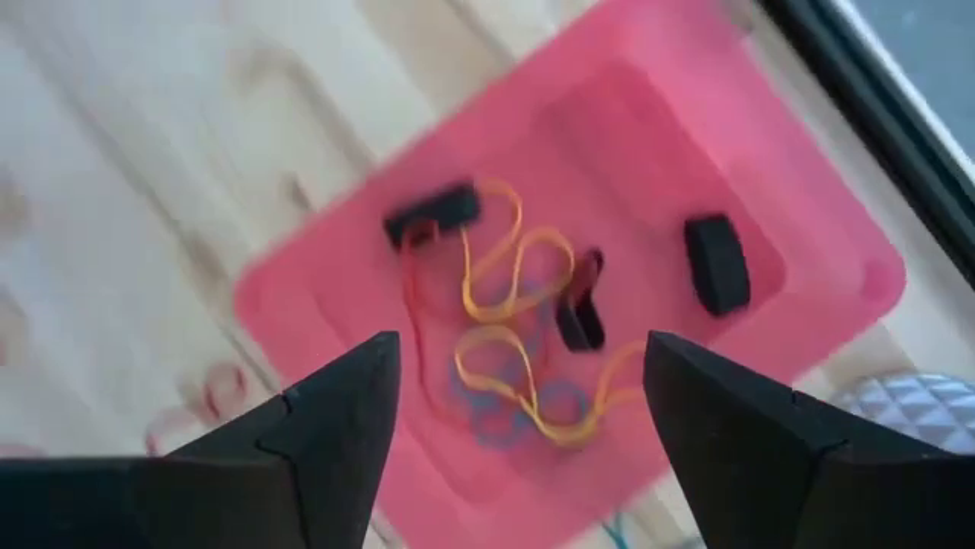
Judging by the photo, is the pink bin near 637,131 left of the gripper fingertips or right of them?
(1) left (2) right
(2) right
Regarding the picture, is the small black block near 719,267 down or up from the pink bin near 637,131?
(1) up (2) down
(2) down
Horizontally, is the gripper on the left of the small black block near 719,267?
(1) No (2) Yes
(2) Yes
